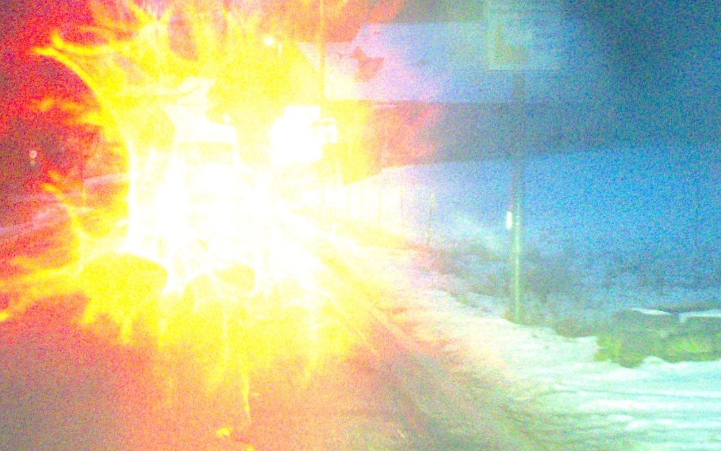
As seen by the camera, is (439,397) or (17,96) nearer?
(439,397)

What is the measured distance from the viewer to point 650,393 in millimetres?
14447

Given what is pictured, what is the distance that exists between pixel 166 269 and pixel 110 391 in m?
18.5

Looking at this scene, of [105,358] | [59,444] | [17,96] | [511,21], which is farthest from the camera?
[17,96]

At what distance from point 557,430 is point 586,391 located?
1253 millimetres

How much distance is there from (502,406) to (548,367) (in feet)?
3.93

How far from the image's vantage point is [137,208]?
33.5m

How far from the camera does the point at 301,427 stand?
525 inches

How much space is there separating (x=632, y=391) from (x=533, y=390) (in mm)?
771

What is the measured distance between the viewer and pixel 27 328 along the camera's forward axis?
68.5ft

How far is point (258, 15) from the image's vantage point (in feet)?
237

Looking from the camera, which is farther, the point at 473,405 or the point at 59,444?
the point at 473,405

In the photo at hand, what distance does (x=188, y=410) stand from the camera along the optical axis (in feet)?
46.0

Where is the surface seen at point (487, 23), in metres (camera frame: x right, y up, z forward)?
(1.15, 1.80, 20.87)

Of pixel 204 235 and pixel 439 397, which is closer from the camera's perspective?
pixel 439 397

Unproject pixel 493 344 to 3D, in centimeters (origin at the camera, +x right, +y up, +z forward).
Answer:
(104, -92, 1816)

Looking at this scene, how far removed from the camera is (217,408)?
14339 millimetres

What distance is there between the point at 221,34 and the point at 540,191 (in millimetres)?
51898

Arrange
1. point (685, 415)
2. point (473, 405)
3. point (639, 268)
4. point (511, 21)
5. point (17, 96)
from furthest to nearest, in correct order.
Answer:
point (17, 96)
point (639, 268)
point (511, 21)
point (473, 405)
point (685, 415)

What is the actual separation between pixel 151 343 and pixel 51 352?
107 cm

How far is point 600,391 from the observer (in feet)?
47.5

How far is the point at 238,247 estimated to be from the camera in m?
33.7

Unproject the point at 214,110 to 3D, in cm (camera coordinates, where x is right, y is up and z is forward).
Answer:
(-456, 357, 7227)
